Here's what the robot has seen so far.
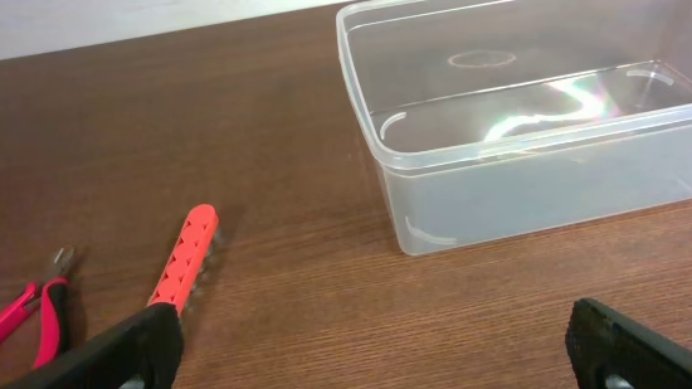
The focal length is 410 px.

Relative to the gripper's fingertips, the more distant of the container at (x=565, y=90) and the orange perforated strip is the container.
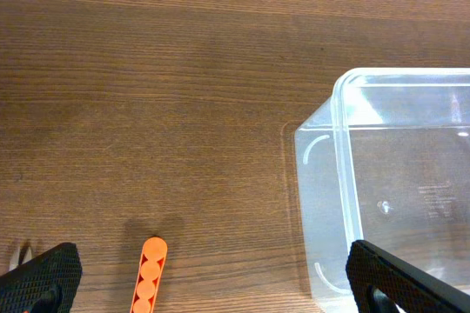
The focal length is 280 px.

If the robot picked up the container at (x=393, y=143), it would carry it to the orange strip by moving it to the left in the frame.
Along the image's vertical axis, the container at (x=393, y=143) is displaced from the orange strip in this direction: up.
